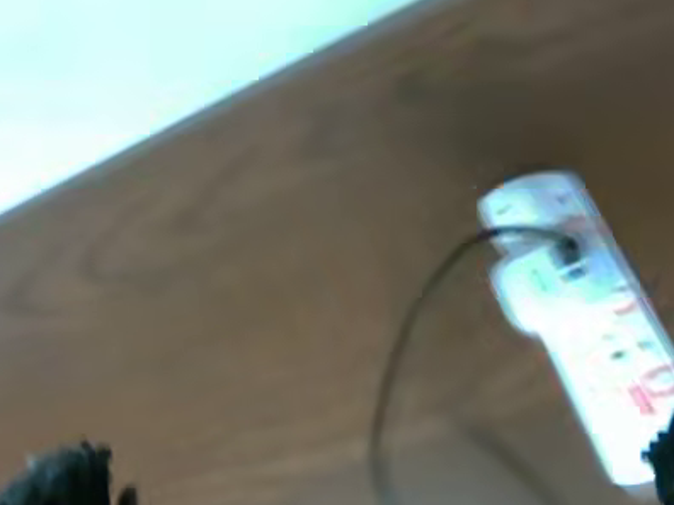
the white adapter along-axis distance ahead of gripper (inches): 8.9
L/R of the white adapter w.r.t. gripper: right
